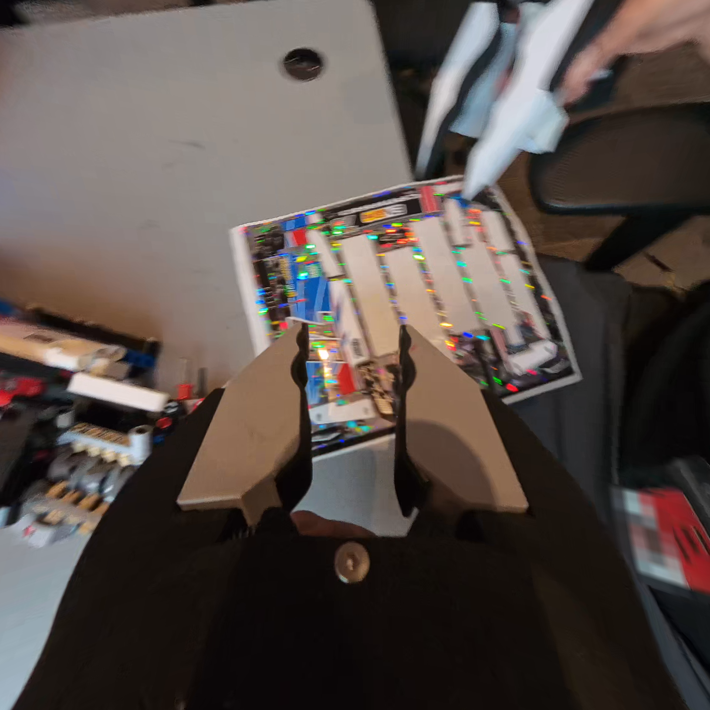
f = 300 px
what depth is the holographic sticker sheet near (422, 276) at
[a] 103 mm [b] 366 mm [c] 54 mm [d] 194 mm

d

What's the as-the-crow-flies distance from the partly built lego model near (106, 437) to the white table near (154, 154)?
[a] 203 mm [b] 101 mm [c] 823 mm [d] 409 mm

a

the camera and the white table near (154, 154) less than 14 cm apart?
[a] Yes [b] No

b

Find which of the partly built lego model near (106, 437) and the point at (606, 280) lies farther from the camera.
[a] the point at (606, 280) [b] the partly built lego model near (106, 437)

a

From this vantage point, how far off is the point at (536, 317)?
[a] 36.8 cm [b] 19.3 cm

b

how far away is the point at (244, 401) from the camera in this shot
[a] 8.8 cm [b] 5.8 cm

a

